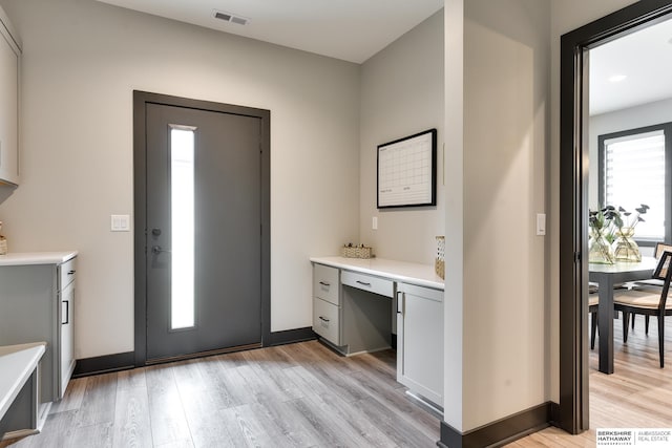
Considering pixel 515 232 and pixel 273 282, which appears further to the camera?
pixel 273 282

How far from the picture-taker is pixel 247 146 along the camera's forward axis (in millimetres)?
3395

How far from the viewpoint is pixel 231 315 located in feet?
10.9

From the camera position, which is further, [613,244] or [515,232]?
[613,244]

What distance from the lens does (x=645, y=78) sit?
13.9 ft

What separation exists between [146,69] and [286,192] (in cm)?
149

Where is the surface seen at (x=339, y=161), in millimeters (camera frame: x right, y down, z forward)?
(37, -638, 3867)

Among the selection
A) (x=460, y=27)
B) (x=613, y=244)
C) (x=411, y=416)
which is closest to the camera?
(x=460, y=27)

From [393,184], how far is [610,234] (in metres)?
2.15

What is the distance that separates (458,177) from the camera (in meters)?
1.86

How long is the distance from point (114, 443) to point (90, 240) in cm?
149

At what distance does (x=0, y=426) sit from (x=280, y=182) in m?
2.45

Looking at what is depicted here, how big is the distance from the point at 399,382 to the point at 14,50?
3355mm

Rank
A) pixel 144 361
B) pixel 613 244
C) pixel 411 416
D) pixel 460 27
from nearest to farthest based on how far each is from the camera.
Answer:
pixel 460 27 → pixel 411 416 → pixel 144 361 → pixel 613 244

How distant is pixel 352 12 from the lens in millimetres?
2977

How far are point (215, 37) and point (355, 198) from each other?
1.95m

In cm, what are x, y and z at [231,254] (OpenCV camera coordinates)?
(-91, 27, 334)

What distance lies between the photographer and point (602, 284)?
2945 millimetres

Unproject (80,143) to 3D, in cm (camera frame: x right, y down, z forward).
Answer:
(-187, -59, 279)

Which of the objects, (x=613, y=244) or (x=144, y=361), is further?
(x=613, y=244)

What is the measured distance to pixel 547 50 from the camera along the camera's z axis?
212cm

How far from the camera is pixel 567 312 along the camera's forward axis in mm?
2035

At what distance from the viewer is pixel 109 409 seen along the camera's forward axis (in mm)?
2299
